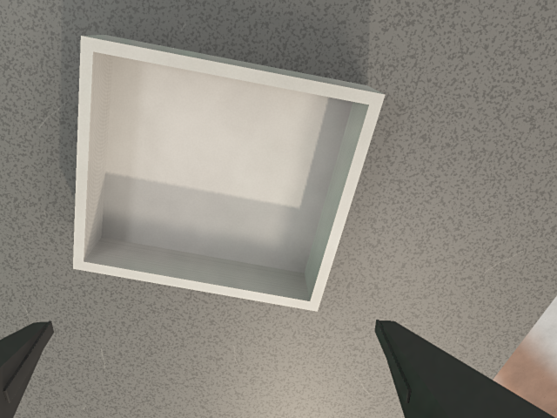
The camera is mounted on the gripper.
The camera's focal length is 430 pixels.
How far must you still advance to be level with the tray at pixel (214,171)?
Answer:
5.6 inches
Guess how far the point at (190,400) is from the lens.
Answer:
12.8 inches
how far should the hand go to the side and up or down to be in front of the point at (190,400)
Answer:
left by 1.2 inches / down by 7.3 inches
